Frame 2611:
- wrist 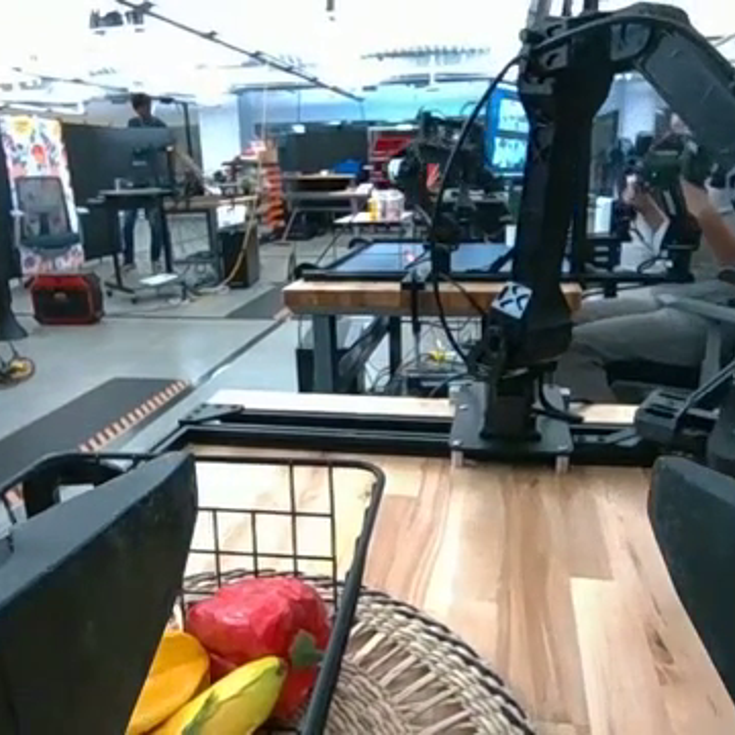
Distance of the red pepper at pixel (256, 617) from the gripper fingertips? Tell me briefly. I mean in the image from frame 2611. It's 287 mm.
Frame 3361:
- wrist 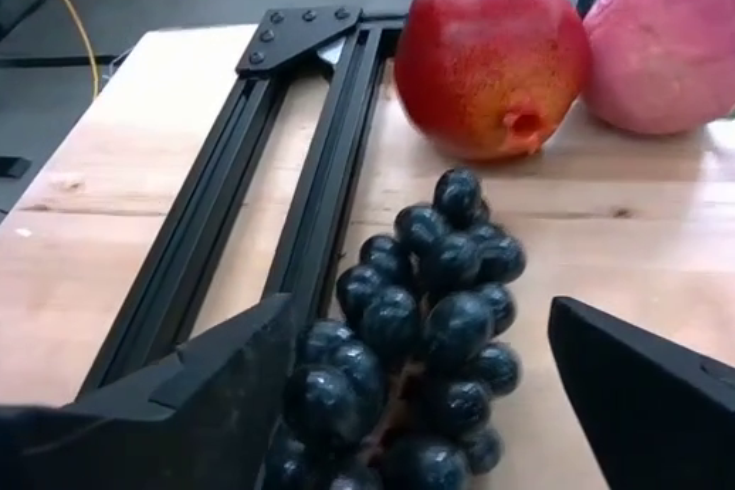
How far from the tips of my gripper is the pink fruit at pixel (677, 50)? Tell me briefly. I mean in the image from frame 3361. About 146 mm from the pink fruit at pixel (677, 50).
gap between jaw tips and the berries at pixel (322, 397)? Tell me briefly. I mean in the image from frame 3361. It's 34 mm.
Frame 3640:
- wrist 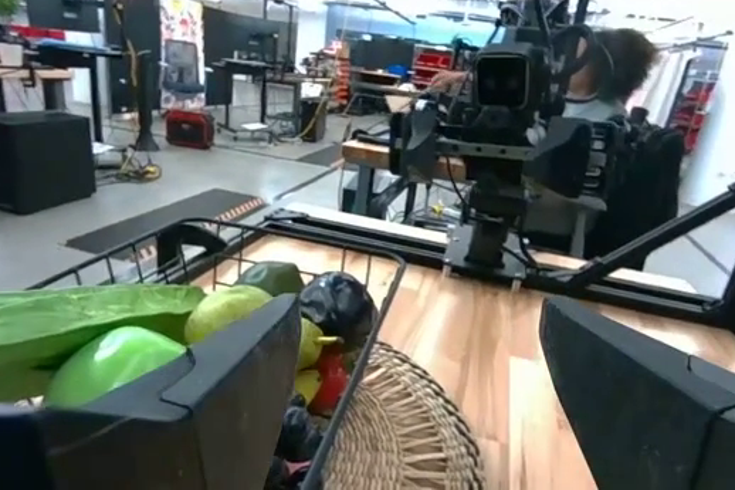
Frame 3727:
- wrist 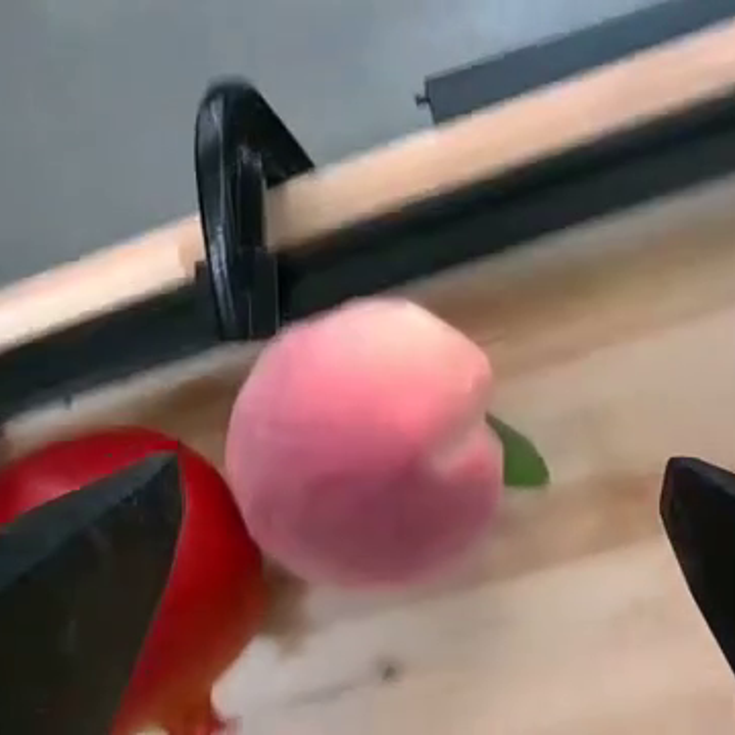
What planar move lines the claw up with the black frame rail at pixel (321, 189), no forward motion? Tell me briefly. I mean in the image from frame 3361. The move is 40 mm to the left and 6 mm up.
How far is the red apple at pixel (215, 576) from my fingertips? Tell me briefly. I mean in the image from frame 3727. About 75 mm.
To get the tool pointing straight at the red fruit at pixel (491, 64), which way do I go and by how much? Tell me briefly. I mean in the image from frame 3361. Go 28 mm to the right and 58 mm up.
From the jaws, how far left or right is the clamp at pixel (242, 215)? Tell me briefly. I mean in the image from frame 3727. Roughly 49 mm to the left.
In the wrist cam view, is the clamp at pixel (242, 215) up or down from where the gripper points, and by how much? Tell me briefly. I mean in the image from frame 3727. Approximately 33 mm up.
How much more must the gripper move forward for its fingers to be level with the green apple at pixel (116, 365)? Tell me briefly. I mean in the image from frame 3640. The green apple at pixel (116, 365): 104 mm.
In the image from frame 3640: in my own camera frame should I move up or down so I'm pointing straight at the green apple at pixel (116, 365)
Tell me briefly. Move the hand down.
